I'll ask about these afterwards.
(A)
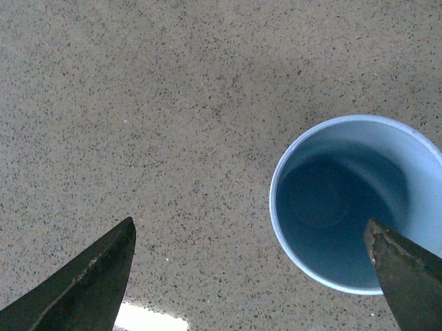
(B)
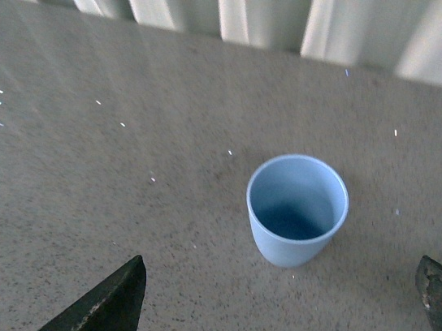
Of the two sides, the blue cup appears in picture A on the right.
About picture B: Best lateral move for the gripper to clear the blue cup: left.
